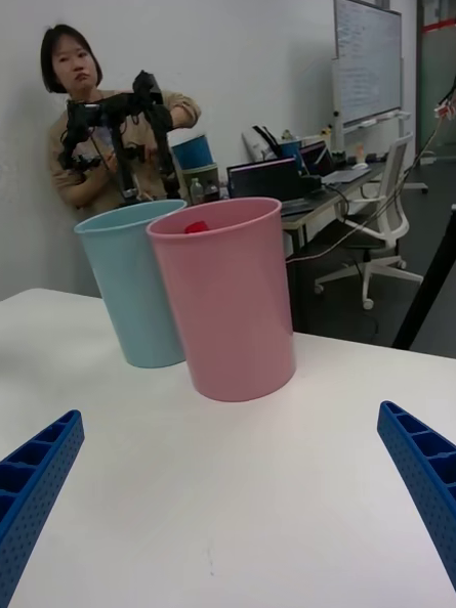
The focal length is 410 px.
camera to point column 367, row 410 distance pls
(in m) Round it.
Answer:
approximately 0.44 meters
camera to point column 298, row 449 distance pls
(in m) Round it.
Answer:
approximately 0.40 meters
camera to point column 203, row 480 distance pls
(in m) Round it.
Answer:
approximately 0.39 meters
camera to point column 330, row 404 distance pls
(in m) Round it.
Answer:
approximately 0.46 meters
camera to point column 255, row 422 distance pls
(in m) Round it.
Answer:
approximately 0.46 meters
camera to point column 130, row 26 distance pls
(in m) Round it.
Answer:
approximately 1.80 meters
